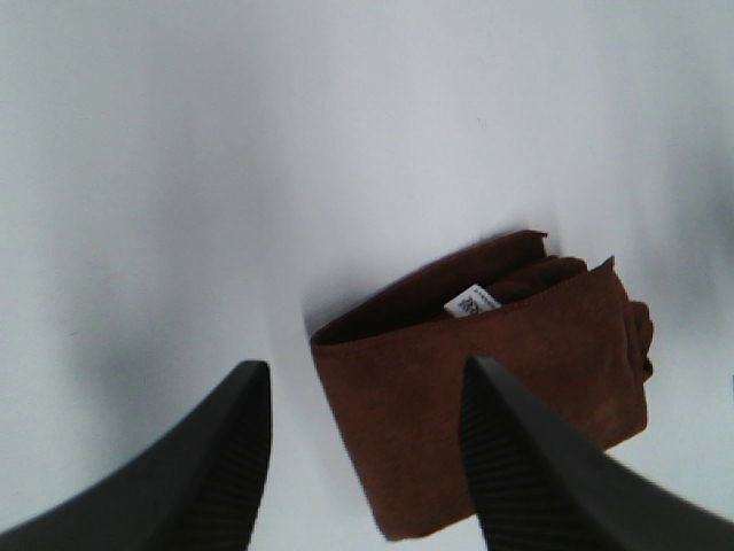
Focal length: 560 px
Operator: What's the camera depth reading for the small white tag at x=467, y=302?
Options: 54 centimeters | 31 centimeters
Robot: 31 centimeters
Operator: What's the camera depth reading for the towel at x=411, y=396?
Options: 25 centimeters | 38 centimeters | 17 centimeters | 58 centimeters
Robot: 25 centimeters
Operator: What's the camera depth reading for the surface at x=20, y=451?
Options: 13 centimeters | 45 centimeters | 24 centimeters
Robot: 24 centimeters
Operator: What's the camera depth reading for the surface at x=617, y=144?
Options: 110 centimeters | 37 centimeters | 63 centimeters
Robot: 37 centimeters
